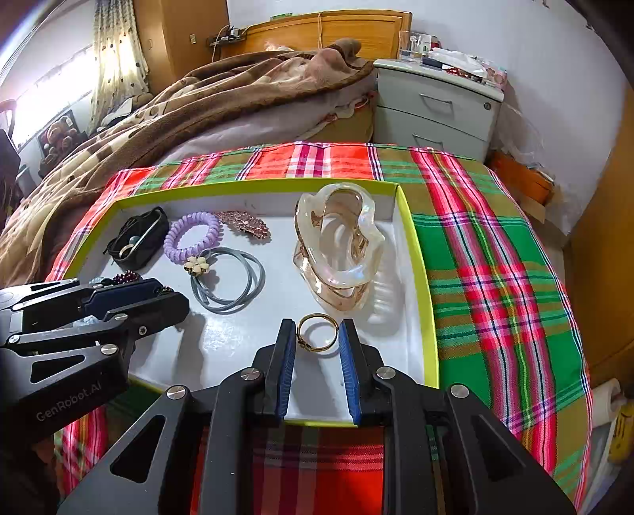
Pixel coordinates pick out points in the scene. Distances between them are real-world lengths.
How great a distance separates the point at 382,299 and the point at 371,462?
0.306 feet

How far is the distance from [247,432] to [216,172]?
25.4 cm

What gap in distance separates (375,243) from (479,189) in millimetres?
186

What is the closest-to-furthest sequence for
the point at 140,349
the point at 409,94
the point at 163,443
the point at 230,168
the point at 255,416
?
the point at 163,443
the point at 255,416
the point at 140,349
the point at 230,168
the point at 409,94

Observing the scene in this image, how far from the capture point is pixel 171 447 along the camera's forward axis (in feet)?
0.14

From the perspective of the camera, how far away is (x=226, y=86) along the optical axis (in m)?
0.71

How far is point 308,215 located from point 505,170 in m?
0.95

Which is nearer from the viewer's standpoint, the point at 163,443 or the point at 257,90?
the point at 163,443

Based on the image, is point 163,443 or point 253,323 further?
point 253,323

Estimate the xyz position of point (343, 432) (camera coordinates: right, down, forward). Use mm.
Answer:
(14, 81, 99)

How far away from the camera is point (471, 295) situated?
0.14m

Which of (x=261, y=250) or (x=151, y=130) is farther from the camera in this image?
(x=151, y=130)

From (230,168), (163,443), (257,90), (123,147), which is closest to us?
(163,443)

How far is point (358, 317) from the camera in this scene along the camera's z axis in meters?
0.14

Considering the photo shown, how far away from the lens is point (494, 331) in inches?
4.71

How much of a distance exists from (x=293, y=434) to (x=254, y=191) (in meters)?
0.17

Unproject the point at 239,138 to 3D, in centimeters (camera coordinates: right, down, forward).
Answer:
(-15.7, -26.6, 44.1)

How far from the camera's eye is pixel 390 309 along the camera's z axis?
13.7 cm

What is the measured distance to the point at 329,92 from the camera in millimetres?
518

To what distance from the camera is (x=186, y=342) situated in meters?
0.13

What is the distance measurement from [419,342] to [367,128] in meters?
0.81

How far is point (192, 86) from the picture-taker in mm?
817

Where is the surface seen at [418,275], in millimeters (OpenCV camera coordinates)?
(54, 5, 120)
